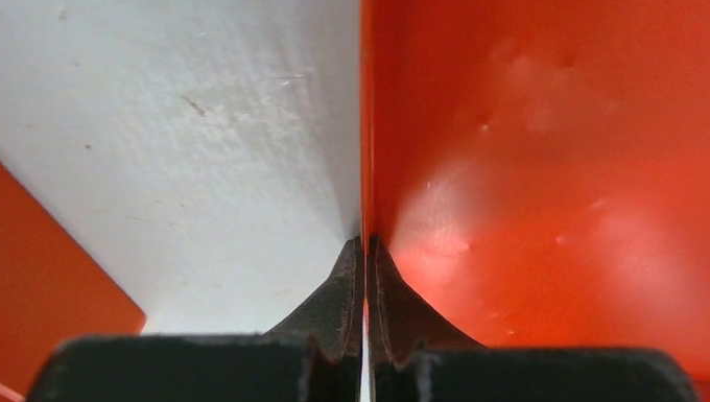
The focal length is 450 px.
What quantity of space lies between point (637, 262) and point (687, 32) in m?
0.080

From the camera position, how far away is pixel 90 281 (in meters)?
0.171

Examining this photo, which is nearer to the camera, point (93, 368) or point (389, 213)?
point (93, 368)

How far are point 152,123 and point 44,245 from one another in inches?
2.67

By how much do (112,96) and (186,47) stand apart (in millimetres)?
28

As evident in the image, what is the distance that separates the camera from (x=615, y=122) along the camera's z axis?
11.1 cm

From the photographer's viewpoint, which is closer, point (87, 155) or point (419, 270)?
point (87, 155)

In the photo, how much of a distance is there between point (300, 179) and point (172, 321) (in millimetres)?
113

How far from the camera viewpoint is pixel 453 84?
10.7cm

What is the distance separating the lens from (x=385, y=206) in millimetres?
136

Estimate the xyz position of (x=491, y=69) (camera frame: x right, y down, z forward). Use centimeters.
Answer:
(3.2, -3.1, 10.4)

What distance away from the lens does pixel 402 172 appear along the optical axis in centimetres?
12.7

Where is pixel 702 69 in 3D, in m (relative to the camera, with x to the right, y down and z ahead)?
(0.080, -0.030, 0.100)

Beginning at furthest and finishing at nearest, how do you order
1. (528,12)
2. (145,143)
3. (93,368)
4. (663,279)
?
1. (663,279)
2. (145,143)
3. (528,12)
4. (93,368)

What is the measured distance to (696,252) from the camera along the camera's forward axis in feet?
0.460

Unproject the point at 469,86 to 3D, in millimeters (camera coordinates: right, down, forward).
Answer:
(28, -28, 107)

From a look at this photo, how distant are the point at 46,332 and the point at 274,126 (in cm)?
10.8

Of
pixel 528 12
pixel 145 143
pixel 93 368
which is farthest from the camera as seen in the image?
pixel 145 143

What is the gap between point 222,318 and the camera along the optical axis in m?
0.198

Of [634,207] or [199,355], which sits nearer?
[199,355]

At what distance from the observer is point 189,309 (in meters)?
0.195

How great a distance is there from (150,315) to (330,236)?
10.4cm

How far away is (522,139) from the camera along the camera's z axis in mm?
117
